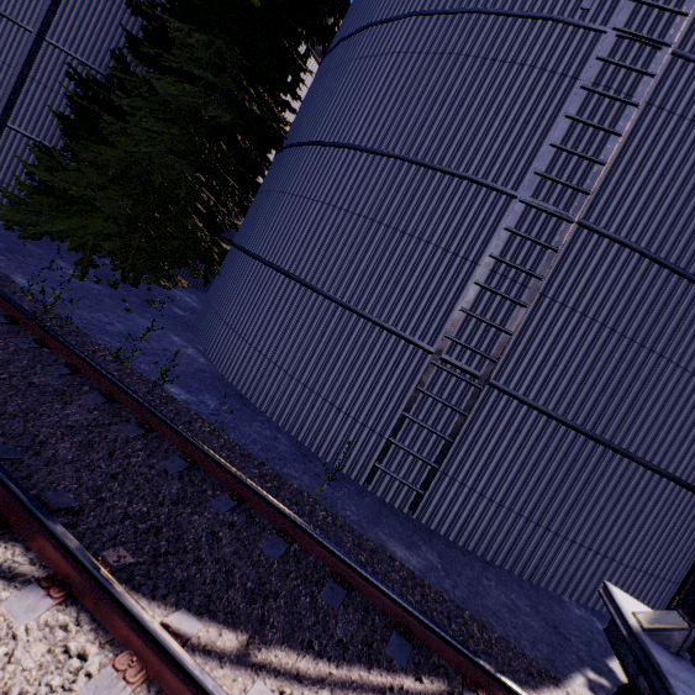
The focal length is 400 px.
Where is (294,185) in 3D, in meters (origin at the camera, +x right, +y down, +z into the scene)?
(-1.30, -3.96, 9.53)

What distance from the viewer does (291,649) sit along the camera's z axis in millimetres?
3344

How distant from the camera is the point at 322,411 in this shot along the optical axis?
7.76 metres

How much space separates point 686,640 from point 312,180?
9244mm

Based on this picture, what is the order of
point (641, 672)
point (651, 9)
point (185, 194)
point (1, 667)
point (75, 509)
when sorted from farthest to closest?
point (185, 194)
point (651, 9)
point (75, 509)
point (641, 672)
point (1, 667)

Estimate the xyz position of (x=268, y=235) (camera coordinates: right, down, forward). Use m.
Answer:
(-1.95, -2.79, 9.71)

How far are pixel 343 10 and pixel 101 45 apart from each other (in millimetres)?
8399

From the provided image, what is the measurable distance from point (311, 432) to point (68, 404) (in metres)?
4.06

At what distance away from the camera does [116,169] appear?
10.3 metres

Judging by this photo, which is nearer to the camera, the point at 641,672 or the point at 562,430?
the point at 641,672

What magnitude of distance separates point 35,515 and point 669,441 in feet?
29.2

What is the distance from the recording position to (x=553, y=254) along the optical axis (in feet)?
20.8

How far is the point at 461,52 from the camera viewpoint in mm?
7387

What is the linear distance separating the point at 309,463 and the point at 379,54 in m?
8.90

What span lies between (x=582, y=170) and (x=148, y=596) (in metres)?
8.11

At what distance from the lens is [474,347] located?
6.59 meters

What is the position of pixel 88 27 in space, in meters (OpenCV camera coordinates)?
(-8.77, -10.83, 13.14)

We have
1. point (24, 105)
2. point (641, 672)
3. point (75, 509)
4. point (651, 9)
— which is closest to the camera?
point (641, 672)

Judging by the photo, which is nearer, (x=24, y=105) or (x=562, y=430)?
(x=562, y=430)

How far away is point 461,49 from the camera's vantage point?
24.3 feet

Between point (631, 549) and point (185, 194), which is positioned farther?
point (185, 194)

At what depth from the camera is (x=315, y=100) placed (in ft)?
33.9

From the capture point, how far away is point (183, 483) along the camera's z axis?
4.65 metres
